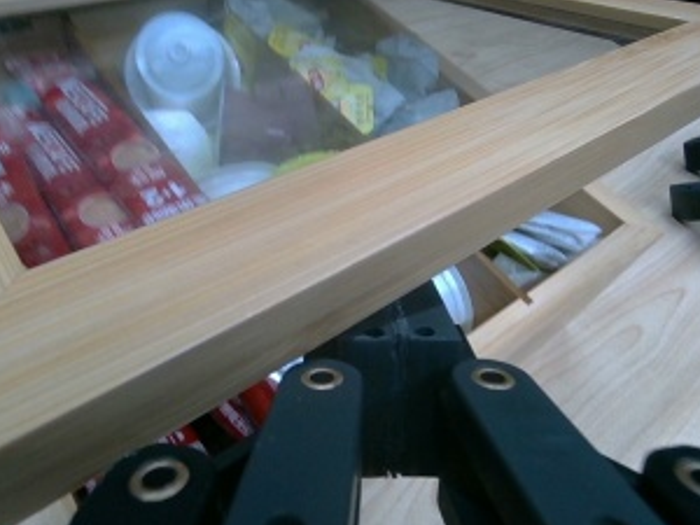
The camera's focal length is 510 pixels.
[request] Could you tell me how far apart pixel 257,290 and pixel 376,367 really are?
[reply] 2.3 centimeters
[request] Which one is farther, camera-wise: pixel 108,117 or pixel 206,19?
[reply] pixel 206,19
[request] Pixel 397,239 and pixel 206,19: distance?
[reply] 19.5 centimeters
[request] Report the depth value at pixel 397,239.
[reply] 8.0 centimeters
